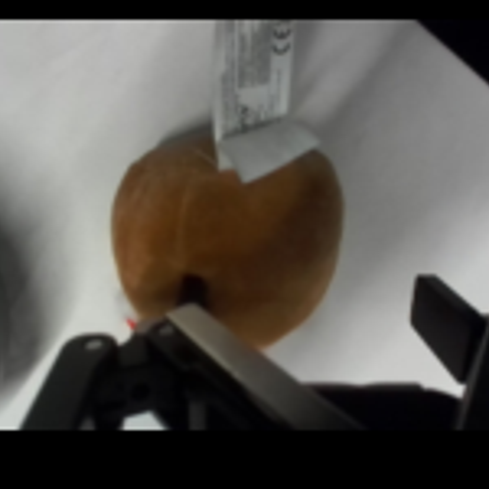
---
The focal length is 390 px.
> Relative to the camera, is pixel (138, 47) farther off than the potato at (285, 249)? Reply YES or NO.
YES
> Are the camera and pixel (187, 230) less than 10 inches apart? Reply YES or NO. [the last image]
YES
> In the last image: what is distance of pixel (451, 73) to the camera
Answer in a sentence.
I'd say 8.1 inches.
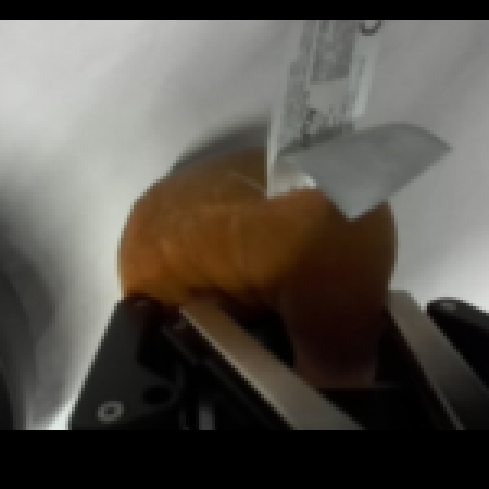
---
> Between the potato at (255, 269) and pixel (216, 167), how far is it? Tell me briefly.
roughly 1.8 inches
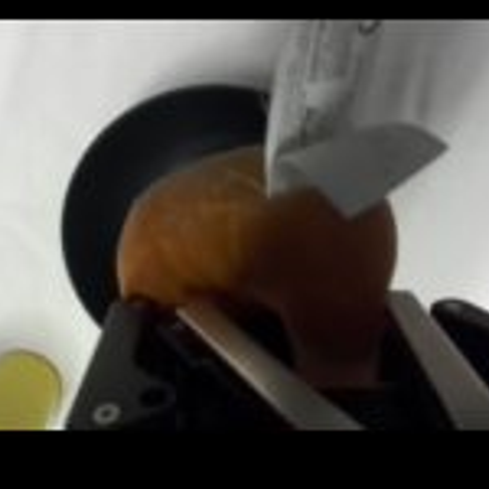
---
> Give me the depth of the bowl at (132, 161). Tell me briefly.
About 9.3 inches.
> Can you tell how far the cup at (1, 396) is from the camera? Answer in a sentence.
It's 10.6 inches away.
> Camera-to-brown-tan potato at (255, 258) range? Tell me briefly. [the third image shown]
4.6 inches or so.
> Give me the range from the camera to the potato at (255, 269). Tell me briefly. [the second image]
About 4.7 inches from the camera.
